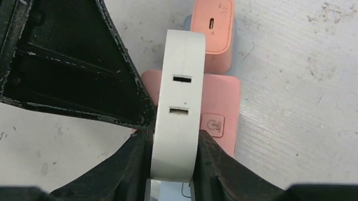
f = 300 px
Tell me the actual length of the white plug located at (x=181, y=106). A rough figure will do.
roughly 6 cm

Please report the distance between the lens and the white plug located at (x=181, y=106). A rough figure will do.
roughly 12 cm

